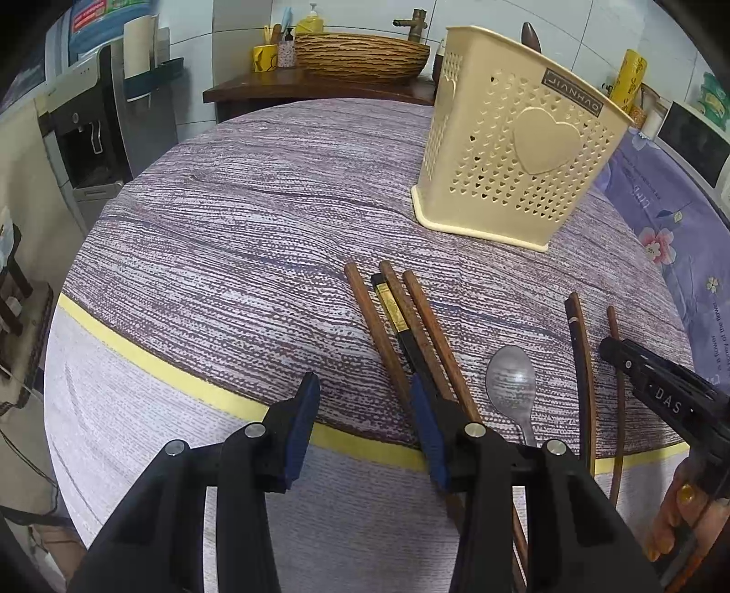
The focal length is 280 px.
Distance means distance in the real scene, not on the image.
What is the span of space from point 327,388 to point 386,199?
160 millimetres

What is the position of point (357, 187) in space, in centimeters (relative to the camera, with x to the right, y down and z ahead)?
(-0.7, -10.0, 22.2)

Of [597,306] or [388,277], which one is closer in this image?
[388,277]

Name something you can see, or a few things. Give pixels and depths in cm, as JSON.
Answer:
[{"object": "dull metal spoon", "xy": [511, 388], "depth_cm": 13.0}]

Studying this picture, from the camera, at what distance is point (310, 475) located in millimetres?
105

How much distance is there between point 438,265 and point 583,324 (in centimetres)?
12.8

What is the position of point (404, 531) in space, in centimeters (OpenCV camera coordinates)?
(1.7, 10.0, 9.4)

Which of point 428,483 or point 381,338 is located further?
point 381,338

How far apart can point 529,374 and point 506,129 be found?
0.149 metres

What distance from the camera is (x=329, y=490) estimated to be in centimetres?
10.2

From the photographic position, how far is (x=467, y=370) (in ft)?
0.472

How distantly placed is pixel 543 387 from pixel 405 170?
0.230m

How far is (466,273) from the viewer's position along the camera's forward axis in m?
0.181

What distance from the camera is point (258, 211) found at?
19.3 centimetres

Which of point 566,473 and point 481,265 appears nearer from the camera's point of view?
point 566,473

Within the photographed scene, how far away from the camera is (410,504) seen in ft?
0.334

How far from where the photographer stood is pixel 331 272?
0.168 metres

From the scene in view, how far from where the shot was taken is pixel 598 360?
0.522 ft
